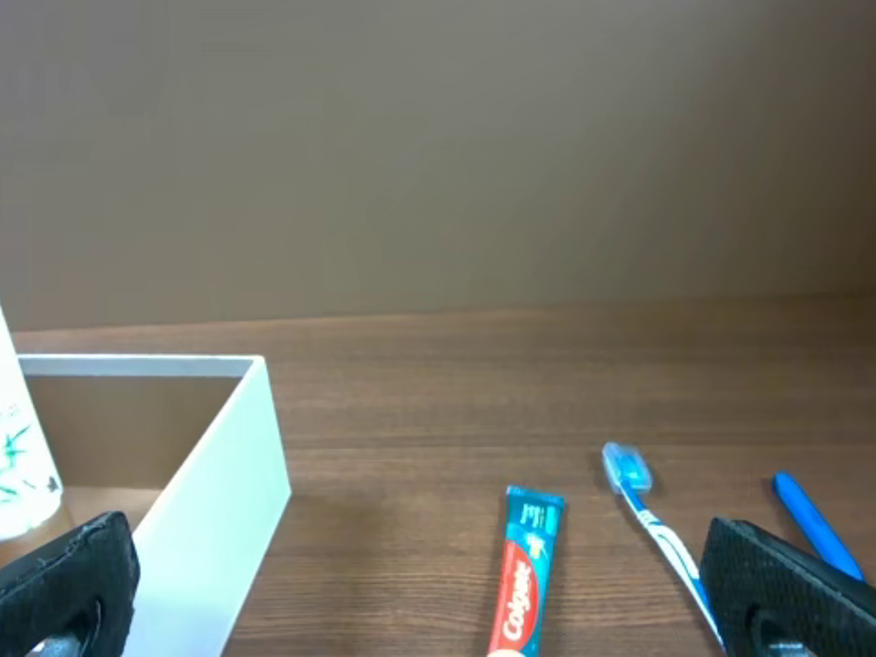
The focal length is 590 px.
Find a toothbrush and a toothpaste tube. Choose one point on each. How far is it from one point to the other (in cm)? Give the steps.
Toothbrush: pixel (628, 473), depth ≈ 37.2 cm
Toothpaste tube: pixel (535, 508), depth ≈ 34.8 cm
Gap in the image plane ≈ 6.5 cm
Depth gap = 37.2 - 34.8 = 2.4 cm
Total distance = √(gap in the image plane² + depth gap²) = √(6.5² + 2.4²) = 6.9 cm
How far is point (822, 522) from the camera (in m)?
0.33
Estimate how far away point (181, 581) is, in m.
0.25
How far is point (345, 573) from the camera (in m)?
0.32
